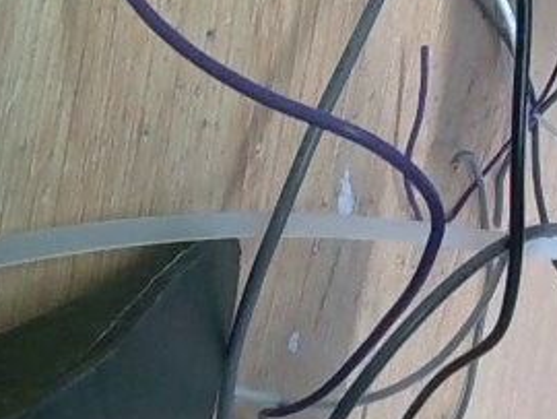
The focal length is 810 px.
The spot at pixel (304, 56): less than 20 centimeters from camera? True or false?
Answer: True
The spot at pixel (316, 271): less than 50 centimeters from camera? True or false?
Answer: True
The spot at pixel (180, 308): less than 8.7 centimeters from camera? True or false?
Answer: False
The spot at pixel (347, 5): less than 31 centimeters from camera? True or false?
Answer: True
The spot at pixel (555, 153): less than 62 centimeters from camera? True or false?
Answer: True
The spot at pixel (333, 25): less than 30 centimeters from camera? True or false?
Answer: True
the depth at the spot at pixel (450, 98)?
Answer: 24.6 centimeters
